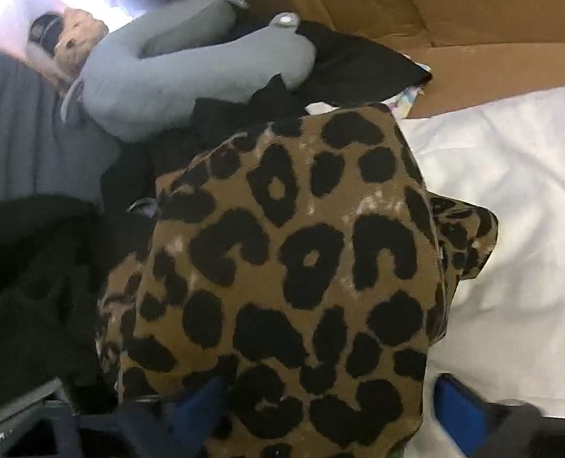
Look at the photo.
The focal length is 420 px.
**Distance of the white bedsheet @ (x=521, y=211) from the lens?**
21.8 centimetres.

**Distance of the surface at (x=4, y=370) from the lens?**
23.0 centimetres.

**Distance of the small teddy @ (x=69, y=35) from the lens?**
47.8 centimetres.

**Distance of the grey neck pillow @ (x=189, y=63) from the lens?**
37.4 centimetres.

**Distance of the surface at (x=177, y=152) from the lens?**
36.7 centimetres.

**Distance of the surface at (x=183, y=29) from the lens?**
49.1 centimetres.

